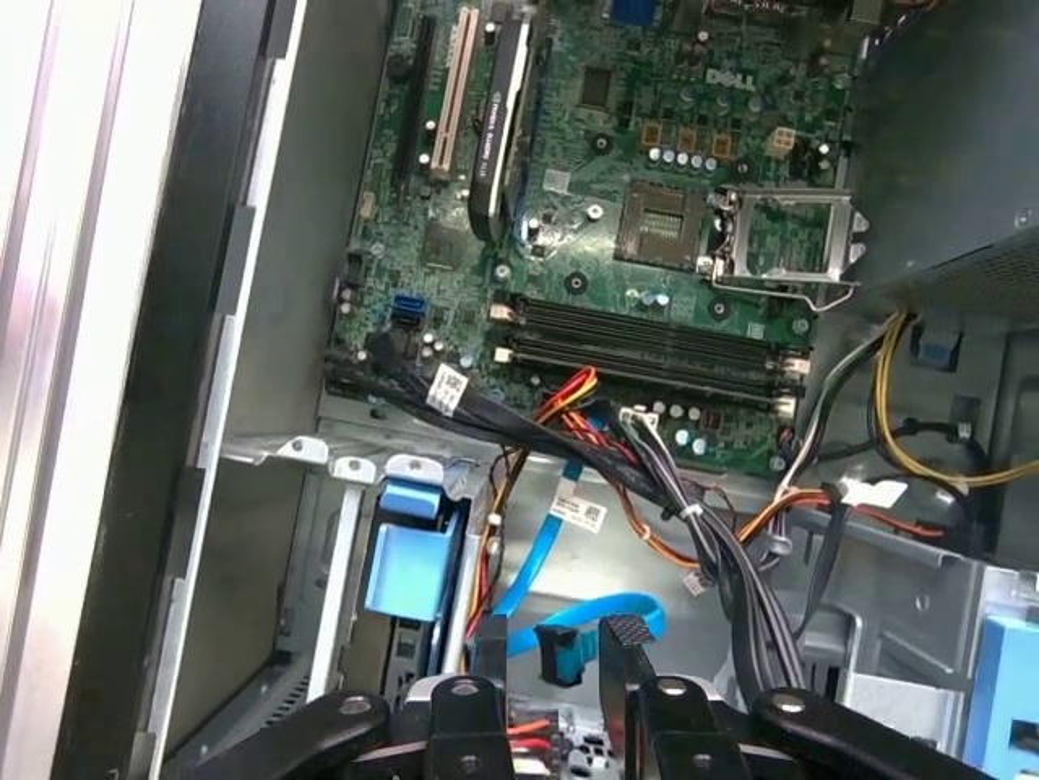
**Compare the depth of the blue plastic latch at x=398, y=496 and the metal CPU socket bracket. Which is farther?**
The metal CPU socket bracket

